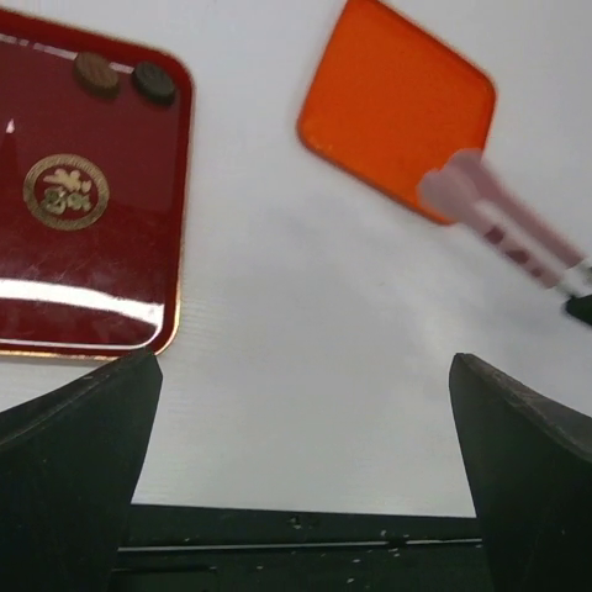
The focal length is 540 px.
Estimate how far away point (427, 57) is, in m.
0.539
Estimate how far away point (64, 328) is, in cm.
36.5
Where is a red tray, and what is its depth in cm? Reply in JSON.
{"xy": [33, 276], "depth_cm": 36.2}
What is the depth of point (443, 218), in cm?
50.5
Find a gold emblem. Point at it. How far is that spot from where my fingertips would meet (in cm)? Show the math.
Where the fingertips would meet: pixel (306, 361), depth ≈ 14.9 cm
Gold emblem: pixel (67, 185), depth ≈ 38.0 cm
Forward = object depth − fingertip depth = 38.0 − 14.9 = 23.1 cm
Right of the fingertips ≈ -17.8 cm
Down from the fingertips ≈ -10.0 cm
Distance = √(forward² + right² + down²) = √(23.1² + (-17.8)² + (-10.0)²) = 30.8 cm
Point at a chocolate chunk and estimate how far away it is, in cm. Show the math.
Position in the image: (153, 83)
Opposite edges: (135, 70), (174, 96)
Span in the image = √((174 − 135)² + (96 − 70)²) = 47 px
Real span ≈ 3.4 cm
Distance from the camera = focal length × real span ÷ span in the image = 540 × 3.4 ÷ 47 = 39.1 cm
